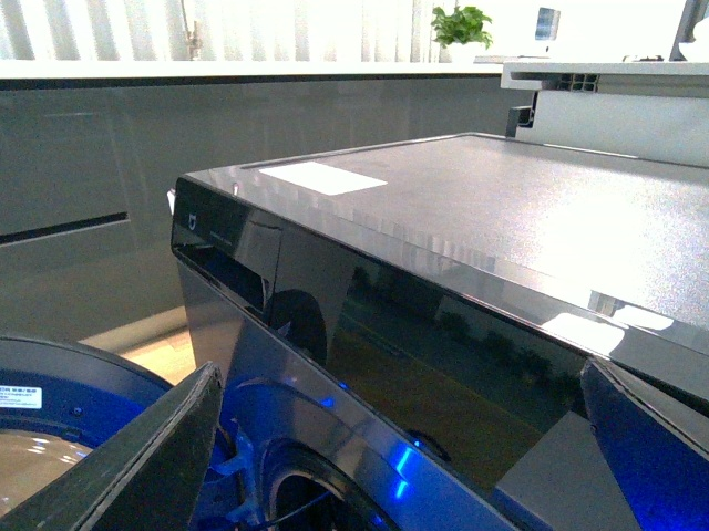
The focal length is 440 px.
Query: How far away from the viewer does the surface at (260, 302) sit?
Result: Maybe 35.7 cm.
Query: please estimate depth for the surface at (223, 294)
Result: It's 40.3 cm away.
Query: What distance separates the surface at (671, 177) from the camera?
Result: Estimated at 46.5 cm.
